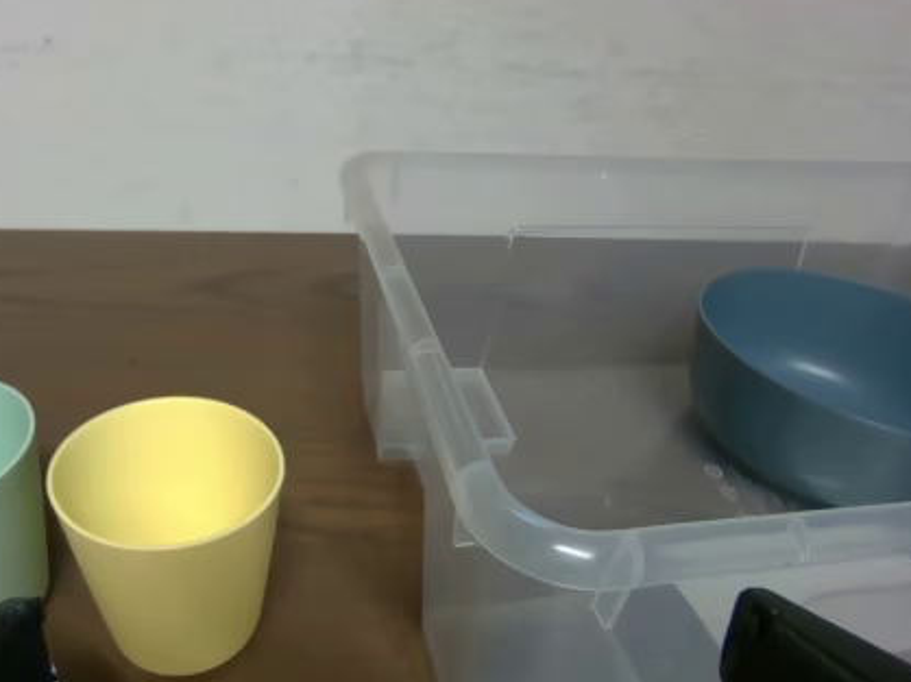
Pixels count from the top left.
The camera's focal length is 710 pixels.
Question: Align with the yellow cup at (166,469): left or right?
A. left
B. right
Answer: A

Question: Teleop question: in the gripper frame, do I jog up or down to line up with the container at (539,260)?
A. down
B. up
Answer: A

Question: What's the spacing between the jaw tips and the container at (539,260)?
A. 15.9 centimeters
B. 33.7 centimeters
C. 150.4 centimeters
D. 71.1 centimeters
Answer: B

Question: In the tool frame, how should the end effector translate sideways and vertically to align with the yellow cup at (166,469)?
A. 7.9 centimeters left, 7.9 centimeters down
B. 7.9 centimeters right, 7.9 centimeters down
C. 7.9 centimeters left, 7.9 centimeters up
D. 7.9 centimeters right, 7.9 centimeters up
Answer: A

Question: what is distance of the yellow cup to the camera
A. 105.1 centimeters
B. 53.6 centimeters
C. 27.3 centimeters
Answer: C

